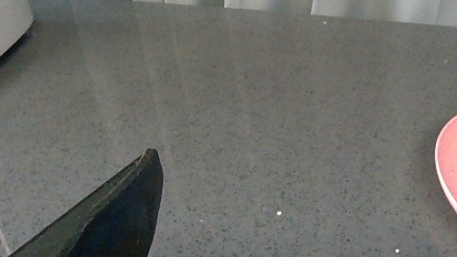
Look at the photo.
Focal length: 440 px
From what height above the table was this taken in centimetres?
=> 30.7 cm
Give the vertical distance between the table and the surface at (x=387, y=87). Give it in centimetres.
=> 0.0 cm
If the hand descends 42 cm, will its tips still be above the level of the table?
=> No
